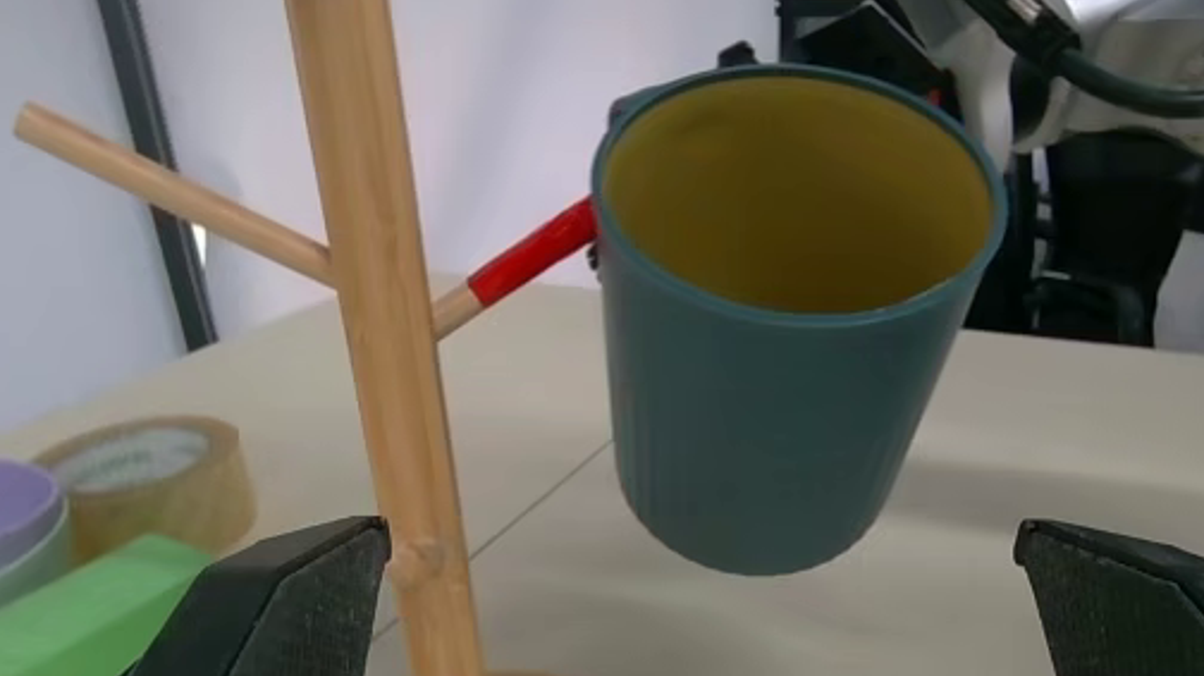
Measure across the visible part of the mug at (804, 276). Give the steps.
True span ≈ 12.2 cm
Edges: (787, 66), (829, 559)
Span in the image = sqrt((829 - 787)^2 + (559 - 66)^2) = 495 px
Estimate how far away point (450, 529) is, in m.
0.25
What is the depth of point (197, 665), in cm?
6.6
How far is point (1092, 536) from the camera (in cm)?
9.3
